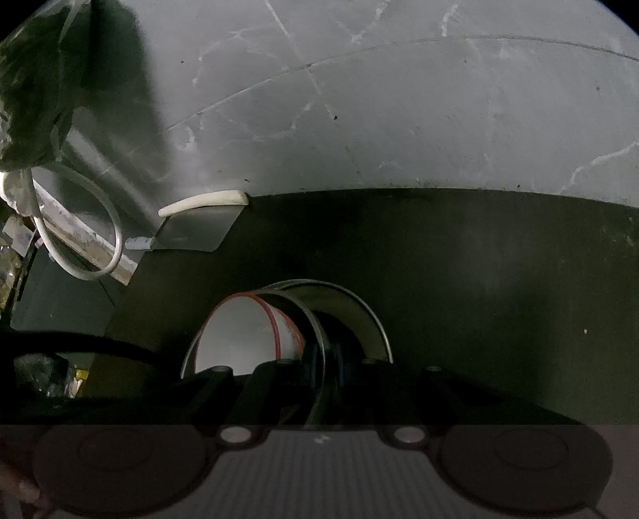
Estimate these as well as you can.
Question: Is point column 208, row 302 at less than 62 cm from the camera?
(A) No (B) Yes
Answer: B

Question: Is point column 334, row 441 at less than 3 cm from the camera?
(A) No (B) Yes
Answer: A

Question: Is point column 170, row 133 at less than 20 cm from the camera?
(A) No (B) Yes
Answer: A

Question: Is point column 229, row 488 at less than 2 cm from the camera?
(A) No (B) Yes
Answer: A

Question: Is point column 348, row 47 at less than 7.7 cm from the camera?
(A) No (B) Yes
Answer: A

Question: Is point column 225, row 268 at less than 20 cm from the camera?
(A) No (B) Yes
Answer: A

